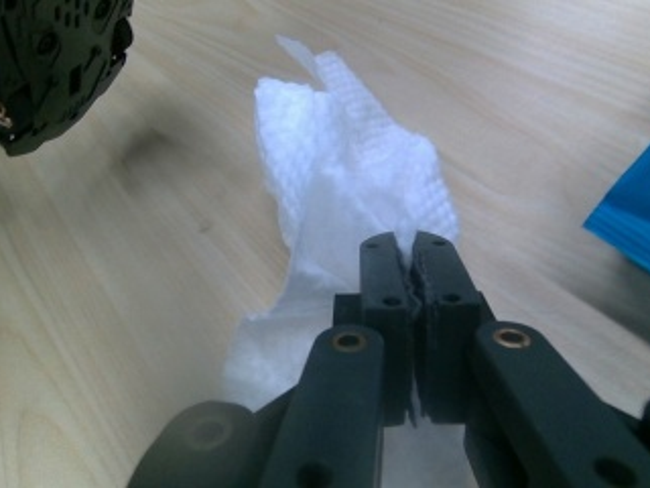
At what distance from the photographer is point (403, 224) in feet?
0.41

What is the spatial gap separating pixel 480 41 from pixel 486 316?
168 mm

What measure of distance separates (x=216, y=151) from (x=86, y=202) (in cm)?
6.2

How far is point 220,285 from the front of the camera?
0.519 feet

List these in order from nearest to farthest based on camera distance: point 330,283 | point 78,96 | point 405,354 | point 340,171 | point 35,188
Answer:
1. point 405,354
2. point 330,283
3. point 340,171
4. point 78,96
5. point 35,188

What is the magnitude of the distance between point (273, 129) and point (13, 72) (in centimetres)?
8.4

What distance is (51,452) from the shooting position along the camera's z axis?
0.14 metres

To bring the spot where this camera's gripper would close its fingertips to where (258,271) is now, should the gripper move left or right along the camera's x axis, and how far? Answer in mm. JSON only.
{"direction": "left", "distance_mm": 41}

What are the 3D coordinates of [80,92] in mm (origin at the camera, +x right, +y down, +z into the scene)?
(-97, -60, 183)

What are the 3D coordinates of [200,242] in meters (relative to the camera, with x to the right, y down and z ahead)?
(-0.047, 0.000, 0.173)

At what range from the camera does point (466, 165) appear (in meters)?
0.16

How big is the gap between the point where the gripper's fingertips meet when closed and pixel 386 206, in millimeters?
31

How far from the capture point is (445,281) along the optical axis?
0.266 ft

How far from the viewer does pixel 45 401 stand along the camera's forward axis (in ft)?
0.49

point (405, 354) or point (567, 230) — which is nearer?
point (405, 354)

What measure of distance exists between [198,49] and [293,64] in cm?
6.9

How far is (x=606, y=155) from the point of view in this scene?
0.476ft

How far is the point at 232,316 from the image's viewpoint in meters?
0.15

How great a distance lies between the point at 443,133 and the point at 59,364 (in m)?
0.16

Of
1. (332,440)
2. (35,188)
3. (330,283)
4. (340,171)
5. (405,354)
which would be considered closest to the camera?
(332,440)

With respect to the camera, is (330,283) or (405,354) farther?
(330,283)

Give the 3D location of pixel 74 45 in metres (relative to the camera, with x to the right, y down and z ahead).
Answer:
(-0.090, -0.071, 0.166)

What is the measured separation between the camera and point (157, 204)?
0.629ft

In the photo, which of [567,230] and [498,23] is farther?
[498,23]

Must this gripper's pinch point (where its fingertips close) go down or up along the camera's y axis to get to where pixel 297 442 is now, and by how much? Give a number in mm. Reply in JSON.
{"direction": "down", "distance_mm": 16}

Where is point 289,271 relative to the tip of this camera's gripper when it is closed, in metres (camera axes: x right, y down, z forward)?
(-0.030, 0.002, 0.031)

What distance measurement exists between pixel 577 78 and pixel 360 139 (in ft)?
0.30
